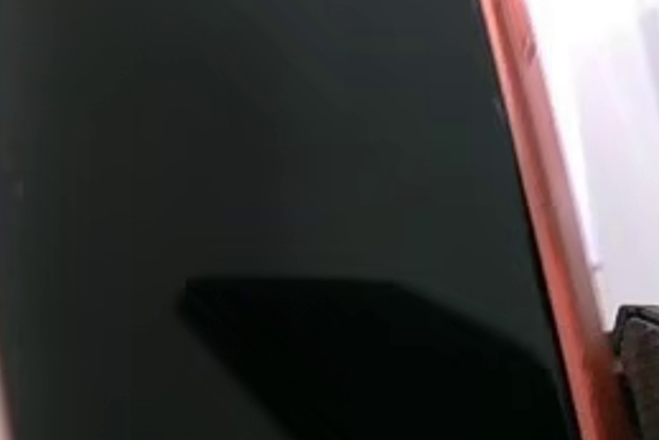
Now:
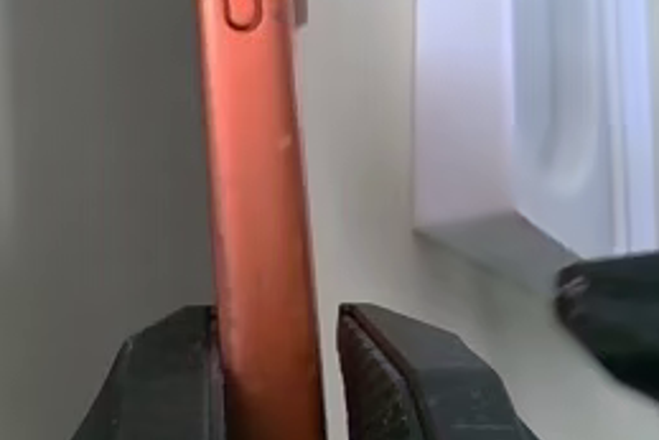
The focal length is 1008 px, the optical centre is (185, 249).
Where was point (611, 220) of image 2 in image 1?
hidden
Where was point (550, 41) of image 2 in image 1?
out of view
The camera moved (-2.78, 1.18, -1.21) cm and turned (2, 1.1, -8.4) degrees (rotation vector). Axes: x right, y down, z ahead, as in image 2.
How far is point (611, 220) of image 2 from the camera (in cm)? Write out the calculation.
In image 1: hidden, so can't triangulate
Depth by eye: about 26.3 cm
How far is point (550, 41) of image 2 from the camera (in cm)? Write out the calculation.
In image 1: out of view, so can't triangulate
Depth by eye: about 26.3 cm
